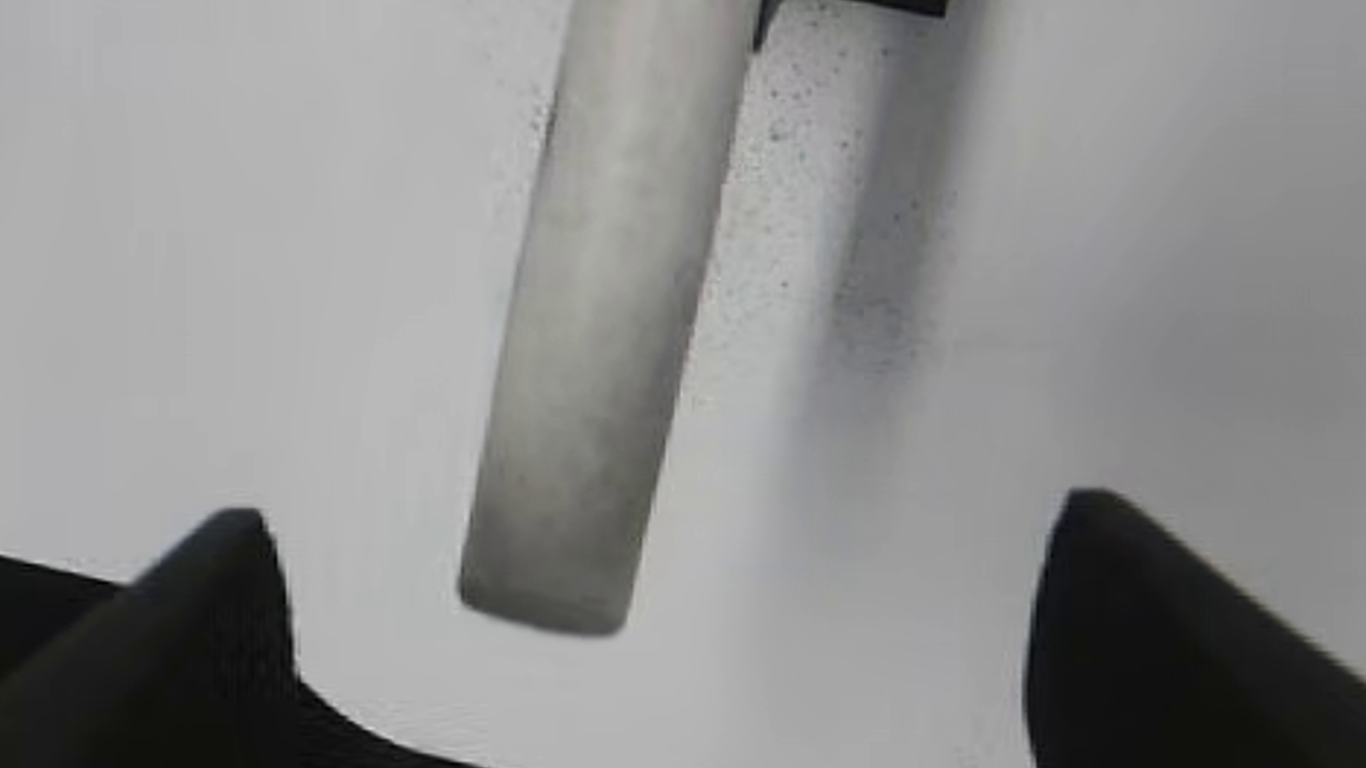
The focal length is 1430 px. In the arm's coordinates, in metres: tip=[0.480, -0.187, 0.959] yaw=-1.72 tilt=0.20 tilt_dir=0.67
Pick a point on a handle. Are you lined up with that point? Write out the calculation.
Handle: at (620, 167)
Spot straight below the gripper: (777, 198)
Gap right in the image ≈ -0.008 m
Gap up in the image ≈ 0.034 m
Image right, in the arm's axes = (cos(yaw), sin(yaw)) = (cos(-1.72), sin(-1.72)) = (-0.149, -0.989)
Image up, in the arm's axes = (-sin(yaw), cos(yaw)) = (0.989, -0.149)
Move = gap right × image right + gap up × image up = -0.008 × (-0.149, -0.989) + 0.034 × (0.989, -0.149) = (0.035, 0.003) m
Target = tip + move = (0.480, -0.187) + (0.035, 0.003) = (0.515, -0.184) m
Distance to move = √(0.035² + 0.003²) = 0.035 m
Lined up (within 0.02 m)? 0.035 ≥ 0.02, so no
